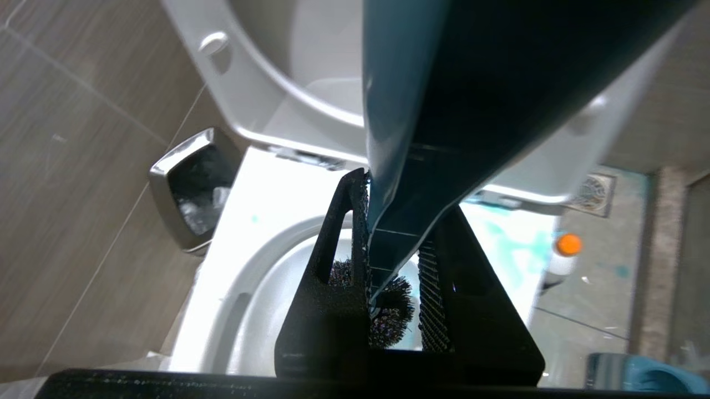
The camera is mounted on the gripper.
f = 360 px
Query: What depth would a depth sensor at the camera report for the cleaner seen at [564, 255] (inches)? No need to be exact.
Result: approximately 22 inches
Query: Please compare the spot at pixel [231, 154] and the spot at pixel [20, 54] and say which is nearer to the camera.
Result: the spot at pixel [20, 54]
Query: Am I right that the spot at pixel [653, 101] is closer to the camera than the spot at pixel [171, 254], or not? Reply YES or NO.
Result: YES
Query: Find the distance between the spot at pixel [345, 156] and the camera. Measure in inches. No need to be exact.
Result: approximately 17 inches
